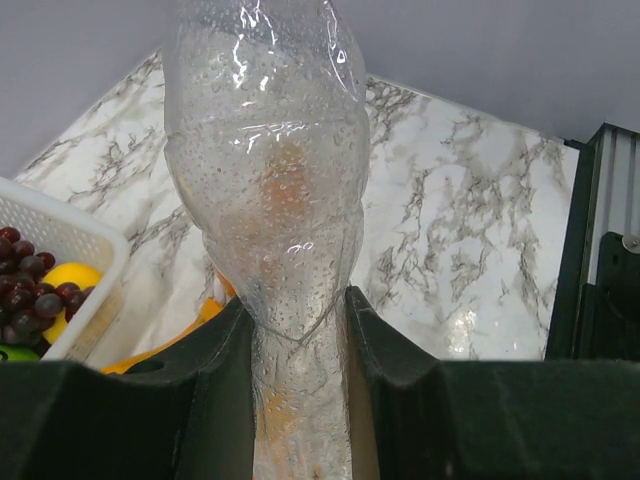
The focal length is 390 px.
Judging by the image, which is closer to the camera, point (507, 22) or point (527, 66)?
point (507, 22)

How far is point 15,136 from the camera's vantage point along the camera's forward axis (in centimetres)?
50.7

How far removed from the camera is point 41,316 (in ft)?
1.098

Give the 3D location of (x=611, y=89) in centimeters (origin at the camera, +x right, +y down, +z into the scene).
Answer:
(43.1, -23.2, 57.8)

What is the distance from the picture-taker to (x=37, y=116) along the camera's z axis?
52.4cm

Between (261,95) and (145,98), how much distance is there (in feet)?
1.924

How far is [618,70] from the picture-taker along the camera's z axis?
55.5cm

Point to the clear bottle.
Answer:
[271,170]

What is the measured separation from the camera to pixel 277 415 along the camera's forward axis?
128 mm

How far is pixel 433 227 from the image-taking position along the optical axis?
1.701ft

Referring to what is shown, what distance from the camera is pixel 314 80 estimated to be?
119 mm

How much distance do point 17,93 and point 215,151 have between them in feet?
1.767

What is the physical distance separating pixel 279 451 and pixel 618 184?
65.2cm

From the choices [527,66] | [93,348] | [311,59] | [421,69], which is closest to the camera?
[311,59]

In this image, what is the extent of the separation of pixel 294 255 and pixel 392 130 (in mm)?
525

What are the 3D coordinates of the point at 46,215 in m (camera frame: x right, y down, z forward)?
(-0.273, -0.029, 0.383)

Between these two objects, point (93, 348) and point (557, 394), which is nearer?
point (557, 394)

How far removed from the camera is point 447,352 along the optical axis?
17.24 inches
